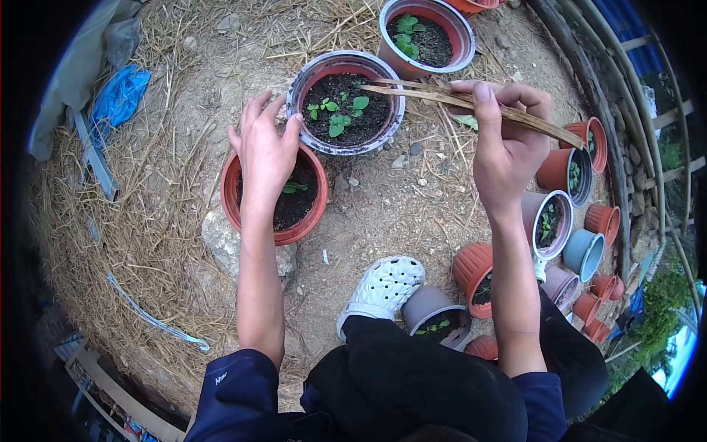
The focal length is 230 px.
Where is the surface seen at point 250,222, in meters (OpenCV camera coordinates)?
(-0.136, -0.005, 0.242)

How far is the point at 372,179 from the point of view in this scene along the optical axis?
487 mm

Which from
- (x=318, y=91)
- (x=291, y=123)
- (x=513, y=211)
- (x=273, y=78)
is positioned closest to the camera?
(x=513, y=211)

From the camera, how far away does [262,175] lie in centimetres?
23.5

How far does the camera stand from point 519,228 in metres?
0.216

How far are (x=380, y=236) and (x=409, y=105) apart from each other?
307 mm

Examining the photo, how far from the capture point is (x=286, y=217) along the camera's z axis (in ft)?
1.249

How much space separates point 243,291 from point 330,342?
1.360ft

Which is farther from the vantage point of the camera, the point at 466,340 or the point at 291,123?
the point at 466,340

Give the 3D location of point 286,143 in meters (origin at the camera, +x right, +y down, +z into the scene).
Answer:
(-0.098, -0.102, 0.253)

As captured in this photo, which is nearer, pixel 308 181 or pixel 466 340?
pixel 308 181

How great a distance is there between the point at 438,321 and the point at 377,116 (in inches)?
18.53

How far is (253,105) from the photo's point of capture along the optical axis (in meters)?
0.251

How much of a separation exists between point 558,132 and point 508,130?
0.193ft

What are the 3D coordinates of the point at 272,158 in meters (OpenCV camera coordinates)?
(-0.108, -0.079, 0.239)

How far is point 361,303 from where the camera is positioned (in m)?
0.495

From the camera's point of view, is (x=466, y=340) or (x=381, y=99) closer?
(x=381, y=99)

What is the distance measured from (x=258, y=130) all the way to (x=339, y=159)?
242 mm

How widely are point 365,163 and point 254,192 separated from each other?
28.4 cm

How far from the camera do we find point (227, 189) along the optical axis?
0.312 metres

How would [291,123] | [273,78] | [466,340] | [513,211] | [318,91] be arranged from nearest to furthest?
1. [513,211]
2. [291,123]
3. [318,91]
4. [273,78]
5. [466,340]

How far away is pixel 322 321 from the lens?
22.86 inches

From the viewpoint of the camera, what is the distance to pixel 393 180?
0.490 metres
